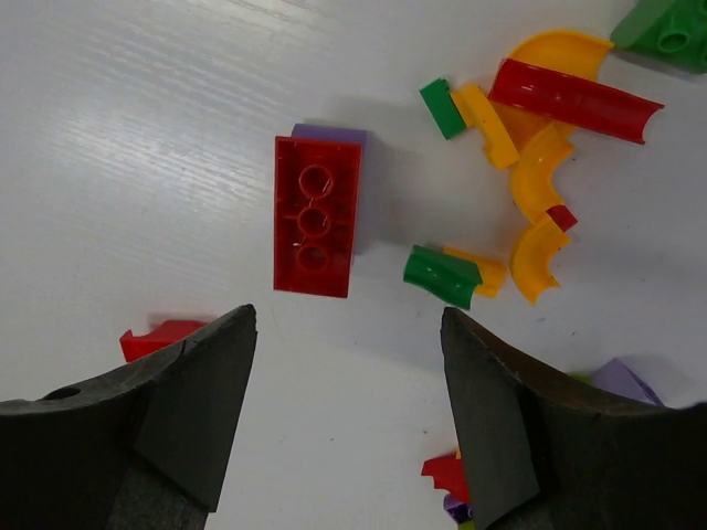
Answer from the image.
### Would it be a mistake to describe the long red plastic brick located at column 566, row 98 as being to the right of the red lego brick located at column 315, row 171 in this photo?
no

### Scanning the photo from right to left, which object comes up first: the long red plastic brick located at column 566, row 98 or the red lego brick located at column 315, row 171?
the long red plastic brick

